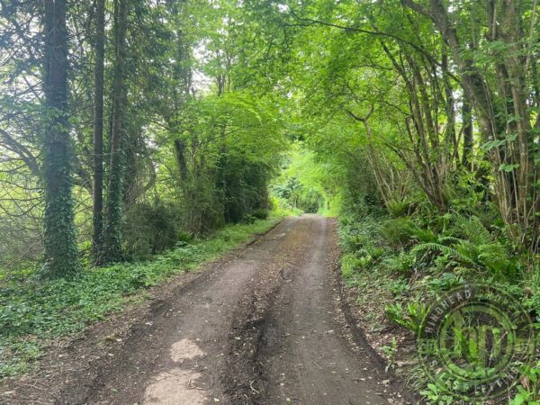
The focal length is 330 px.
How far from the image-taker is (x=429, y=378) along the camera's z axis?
11.6ft

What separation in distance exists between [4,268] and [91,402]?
7.25 meters

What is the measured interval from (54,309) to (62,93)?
186 inches

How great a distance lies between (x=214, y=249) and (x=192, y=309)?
544 centimetres

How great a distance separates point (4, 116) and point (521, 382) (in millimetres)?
9160

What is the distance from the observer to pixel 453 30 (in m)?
4.94

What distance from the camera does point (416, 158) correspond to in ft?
30.2

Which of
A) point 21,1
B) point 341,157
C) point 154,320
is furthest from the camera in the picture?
point 341,157

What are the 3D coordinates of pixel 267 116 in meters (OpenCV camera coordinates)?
(-0.08, -3.14, 12.16)

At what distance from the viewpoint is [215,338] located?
4.77 m

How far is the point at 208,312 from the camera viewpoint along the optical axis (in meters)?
5.77

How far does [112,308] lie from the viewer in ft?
19.3

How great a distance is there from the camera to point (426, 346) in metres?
4.02

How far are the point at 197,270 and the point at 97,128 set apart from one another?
16.4 ft

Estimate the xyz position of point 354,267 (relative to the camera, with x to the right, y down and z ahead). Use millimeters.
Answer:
(2125, 1648, 8398)

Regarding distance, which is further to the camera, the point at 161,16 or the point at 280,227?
the point at 280,227

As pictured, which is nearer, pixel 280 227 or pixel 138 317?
pixel 138 317

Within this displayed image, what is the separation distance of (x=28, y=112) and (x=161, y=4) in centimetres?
573

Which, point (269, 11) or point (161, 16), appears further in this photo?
point (161, 16)

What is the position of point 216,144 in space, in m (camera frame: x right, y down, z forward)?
(-2.28, -2.47, 14.14)

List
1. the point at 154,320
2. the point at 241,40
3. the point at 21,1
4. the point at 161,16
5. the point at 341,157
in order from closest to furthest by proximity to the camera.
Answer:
the point at 154,320 < the point at 241,40 < the point at 21,1 < the point at 161,16 < the point at 341,157

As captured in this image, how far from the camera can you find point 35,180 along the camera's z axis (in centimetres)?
889

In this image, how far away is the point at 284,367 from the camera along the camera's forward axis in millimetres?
4062
